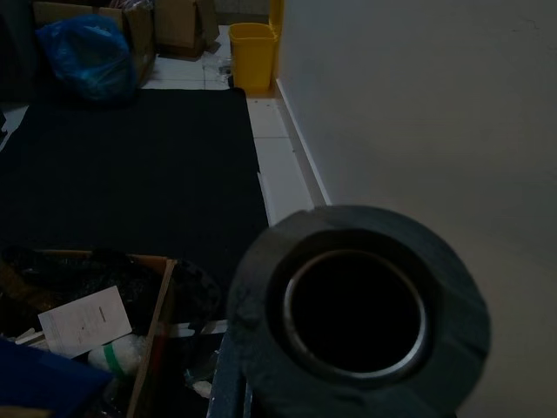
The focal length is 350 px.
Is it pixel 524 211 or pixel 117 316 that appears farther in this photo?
pixel 117 316

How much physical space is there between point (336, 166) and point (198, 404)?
68.1 centimetres

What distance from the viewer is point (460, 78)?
1.716 ft

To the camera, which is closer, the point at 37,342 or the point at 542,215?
the point at 542,215

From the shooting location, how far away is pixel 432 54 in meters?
0.58

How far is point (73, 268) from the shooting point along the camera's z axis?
67.0 cm

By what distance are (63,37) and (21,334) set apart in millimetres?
1221

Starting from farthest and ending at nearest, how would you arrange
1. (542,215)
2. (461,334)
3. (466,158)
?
1. (466,158)
2. (542,215)
3. (461,334)

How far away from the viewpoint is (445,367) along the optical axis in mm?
117

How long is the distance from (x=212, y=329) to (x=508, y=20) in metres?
0.78

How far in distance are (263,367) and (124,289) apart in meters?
0.67

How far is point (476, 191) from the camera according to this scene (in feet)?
1.65

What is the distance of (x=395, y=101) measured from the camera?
70.0cm

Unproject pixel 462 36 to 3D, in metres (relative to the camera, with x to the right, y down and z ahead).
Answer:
(0.267, -0.250, 0.515)

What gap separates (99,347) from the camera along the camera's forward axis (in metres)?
0.64

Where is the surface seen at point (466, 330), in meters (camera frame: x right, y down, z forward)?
(0.064, 0.042, 0.121)

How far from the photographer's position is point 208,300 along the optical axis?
2.816ft

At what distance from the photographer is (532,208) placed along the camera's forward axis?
418mm

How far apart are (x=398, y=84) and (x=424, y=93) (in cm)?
9.1

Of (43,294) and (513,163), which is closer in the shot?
(513,163)

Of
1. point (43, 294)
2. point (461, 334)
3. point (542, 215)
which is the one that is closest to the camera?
point (461, 334)

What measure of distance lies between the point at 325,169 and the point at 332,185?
0.08 metres

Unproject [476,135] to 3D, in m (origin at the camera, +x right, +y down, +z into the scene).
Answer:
(0.278, -0.102, 0.497)
